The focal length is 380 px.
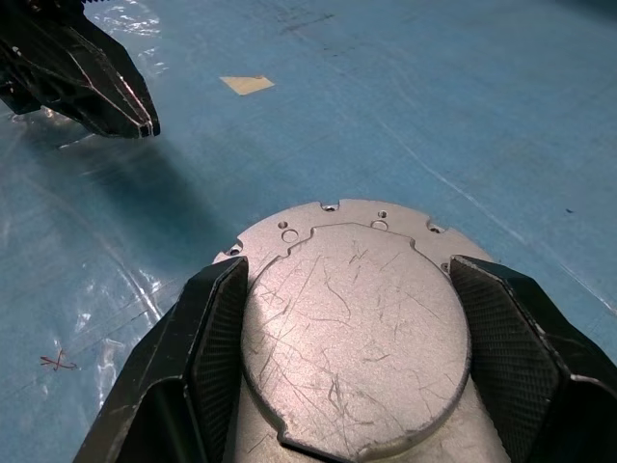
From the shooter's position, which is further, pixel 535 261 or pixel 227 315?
pixel 535 261

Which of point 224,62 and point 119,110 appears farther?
point 224,62

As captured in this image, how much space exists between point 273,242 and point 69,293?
0.323 ft

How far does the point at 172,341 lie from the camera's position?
0.065 meters

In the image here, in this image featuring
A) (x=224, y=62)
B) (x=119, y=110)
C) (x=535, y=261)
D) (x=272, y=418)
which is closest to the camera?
(x=272, y=418)

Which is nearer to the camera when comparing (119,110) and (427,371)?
(427,371)

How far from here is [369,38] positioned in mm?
299

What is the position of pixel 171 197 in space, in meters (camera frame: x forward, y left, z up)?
(0.188, 0.066, 0.018)

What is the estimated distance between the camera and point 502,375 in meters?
0.074

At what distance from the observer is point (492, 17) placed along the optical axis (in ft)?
1.054

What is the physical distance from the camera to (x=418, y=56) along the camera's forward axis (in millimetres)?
279

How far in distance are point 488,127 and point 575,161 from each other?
4.9 cm

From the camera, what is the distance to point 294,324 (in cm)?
8.8

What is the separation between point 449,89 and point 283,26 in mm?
149

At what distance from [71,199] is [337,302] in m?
0.163

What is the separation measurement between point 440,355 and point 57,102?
16.2 centimetres

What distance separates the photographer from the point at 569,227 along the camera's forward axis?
6.76 inches

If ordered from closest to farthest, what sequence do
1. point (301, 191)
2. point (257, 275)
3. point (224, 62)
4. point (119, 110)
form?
point (257, 275) < point (119, 110) < point (301, 191) < point (224, 62)

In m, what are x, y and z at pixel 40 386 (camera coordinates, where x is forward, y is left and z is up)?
(0.128, 0.091, -0.052)

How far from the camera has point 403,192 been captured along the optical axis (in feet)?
0.615

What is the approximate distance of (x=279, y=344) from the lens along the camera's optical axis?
0.085 metres

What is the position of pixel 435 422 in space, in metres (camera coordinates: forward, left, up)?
(0.073, -0.025, -0.037)

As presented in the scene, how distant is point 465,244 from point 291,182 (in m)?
0.105
